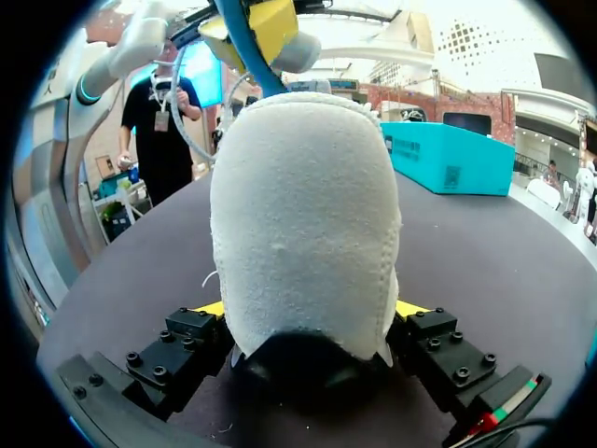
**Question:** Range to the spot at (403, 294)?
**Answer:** 13.6 cm.

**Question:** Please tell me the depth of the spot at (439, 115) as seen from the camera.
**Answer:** 439.6 cm.

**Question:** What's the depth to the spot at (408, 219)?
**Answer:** 24.4 cm.

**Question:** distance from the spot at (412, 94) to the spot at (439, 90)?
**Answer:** 97.0 cm.

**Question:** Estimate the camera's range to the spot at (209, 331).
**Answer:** 6.5 cm.

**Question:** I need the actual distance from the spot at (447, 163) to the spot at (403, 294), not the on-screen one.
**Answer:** 30.7 cm.

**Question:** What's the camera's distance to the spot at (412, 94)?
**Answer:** 459.4 cm.

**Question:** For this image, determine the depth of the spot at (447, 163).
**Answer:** 30.0 cm.

